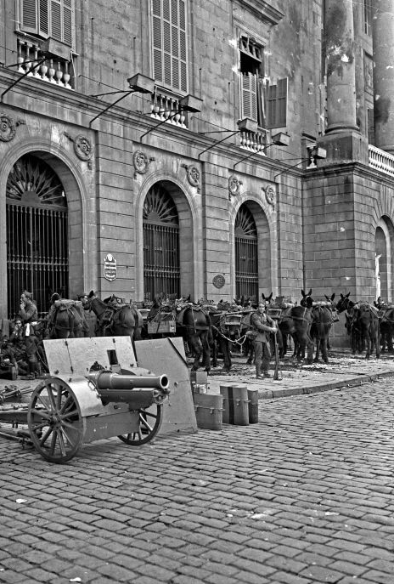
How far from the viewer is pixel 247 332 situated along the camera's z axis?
15.1 m

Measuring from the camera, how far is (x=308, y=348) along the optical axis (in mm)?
18249

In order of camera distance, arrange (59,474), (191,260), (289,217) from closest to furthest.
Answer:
(59,474) < (191,260) < (289,217)

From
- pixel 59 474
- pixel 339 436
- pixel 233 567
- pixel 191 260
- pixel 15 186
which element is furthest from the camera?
pixel 191 260

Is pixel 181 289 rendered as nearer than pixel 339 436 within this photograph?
No

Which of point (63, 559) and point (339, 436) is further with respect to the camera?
point (339, 436)

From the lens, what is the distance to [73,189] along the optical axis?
17829 millimetres

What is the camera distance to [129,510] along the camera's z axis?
17.2ft

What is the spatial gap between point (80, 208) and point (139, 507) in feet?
43.9

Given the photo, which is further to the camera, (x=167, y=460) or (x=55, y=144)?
(x=55, y=144)

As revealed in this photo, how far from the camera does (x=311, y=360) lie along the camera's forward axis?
59.8 ft

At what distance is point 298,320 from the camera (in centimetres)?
1799

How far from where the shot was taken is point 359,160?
27152mm

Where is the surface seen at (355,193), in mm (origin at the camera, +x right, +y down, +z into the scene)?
(6244, -3884, 26664)

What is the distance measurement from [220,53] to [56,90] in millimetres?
8729

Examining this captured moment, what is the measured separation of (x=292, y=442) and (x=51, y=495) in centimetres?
325

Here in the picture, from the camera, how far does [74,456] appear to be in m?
7.00

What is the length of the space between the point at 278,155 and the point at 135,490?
22.2m

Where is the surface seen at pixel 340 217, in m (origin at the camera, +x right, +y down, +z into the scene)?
(5.74, -2.98, 26.93)

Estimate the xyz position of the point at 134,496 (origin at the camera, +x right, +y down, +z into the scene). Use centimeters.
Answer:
(-53, 172, 563)

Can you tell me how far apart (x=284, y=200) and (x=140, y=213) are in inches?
345

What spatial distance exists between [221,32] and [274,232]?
7586mm

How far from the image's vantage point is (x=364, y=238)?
27.2 meters
